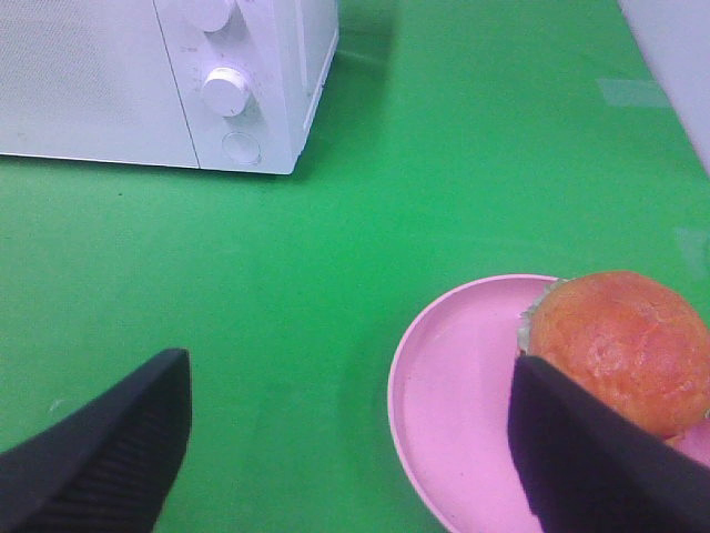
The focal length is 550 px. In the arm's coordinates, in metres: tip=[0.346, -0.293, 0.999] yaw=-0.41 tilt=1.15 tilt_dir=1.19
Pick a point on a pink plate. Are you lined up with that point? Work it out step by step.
Pink plate: pixel (455, 410)
Spot straight below the gripper: below the picture
Error right in the picture ~ 0.055 m
Error up in the picture ~ 0.122 m
Picture right, in the arm's axes = (cos(yaw), sin(yaw)) = (cos(-0.41), sin(-0.41)) = (0.917, -0.399)
Picture up, in the arm's axes = (-sin(yaw), cos(yaw)) = (0.399, 0.917)
Move = error right * picture right + error up * picture up = 0.055 * (0.917, -0.399) + 0.122 * (0.399, 0.917) = (0.099, 0.090) m
New position = tip + move = (0.346, -0.293) + (0.099, 0.090) = (0.445, -0.203) m
Distance to move = sqrt(0.099**2 + 0.090**2) = 0.134 m
Lined up (within 0.02 m)? 0.134 >= 0.02, so no
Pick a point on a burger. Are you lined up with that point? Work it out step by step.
Burger: pixel (621, 344)
Spot straight below the gripper: below the picture
Error right in the picture ~ 0.127 m
Error up in the picture ~ 0.098 m
Picture right, in the arm's axes = (cos(yaw), sin(yaw)) = (cos(-0.41), sin(-0.41)) = (0.917, -0.399)
Picture up, in the arm's axes = (-sin(yaw), cos(yaw)) = (0.399, 0.917)
Move = error right * picture right + error up * picture up = 0.127 * (0.917, -0.399) + 0.098 * (0.399, 0.917) = (0.156, 0.039) m
New position = tip + move = (0.346, -0.293) + (0.156, 0.039) = (0.502, -0.254) m
Distance to move = sqrt(0.156**2 + 0.039**2) = 0.161 m
Lined up (within 0.02 m)? 0.161 >= 0.02, so no
